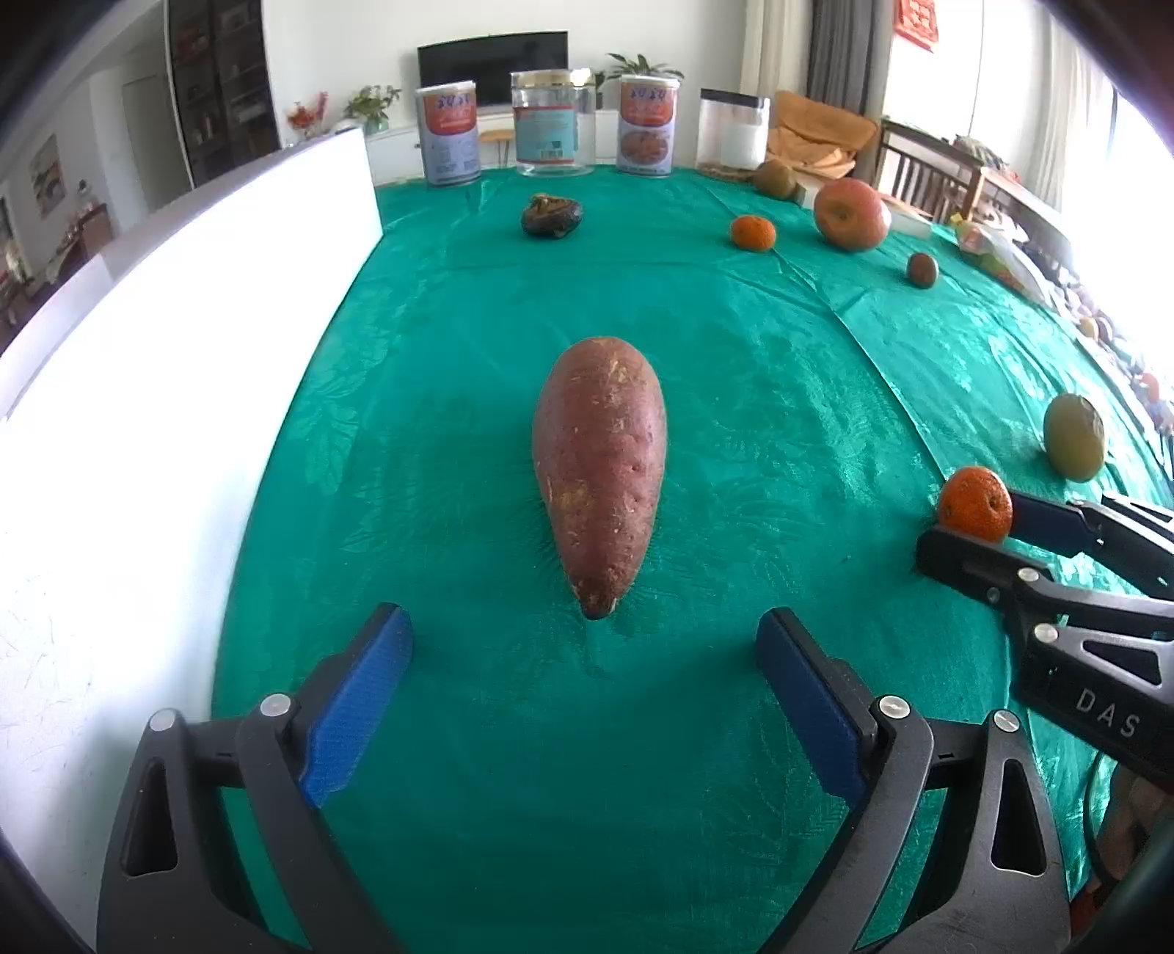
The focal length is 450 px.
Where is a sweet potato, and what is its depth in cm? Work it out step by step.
Location: (600, 470)
Opposite edges: (537, 478), (662, 478)
Size in the image = 662 - 537 = 125 px
Physical size: about 3.2 cm
Distance from the camera = focal length * physical size / size in the image = 450 * 3.2 / 125 = 11.5 cm
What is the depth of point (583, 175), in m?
0.403
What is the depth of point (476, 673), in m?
0.108
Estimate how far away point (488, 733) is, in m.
0.098
